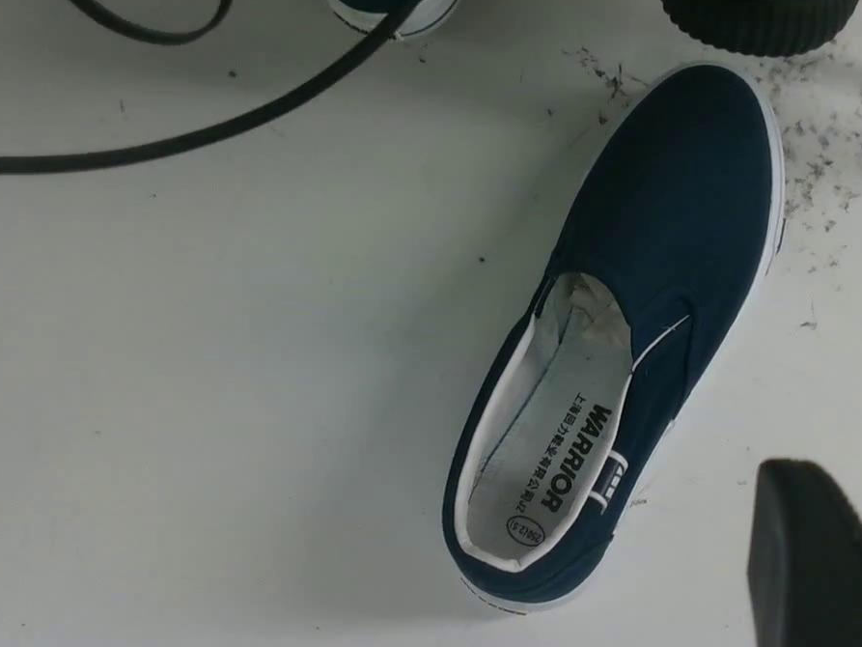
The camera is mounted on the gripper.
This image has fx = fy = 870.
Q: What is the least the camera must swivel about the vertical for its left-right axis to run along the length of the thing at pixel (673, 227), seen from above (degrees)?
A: 57
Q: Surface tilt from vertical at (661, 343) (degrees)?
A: 40
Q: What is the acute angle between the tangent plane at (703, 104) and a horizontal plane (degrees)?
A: 13
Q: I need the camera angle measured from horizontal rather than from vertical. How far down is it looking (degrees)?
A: 67
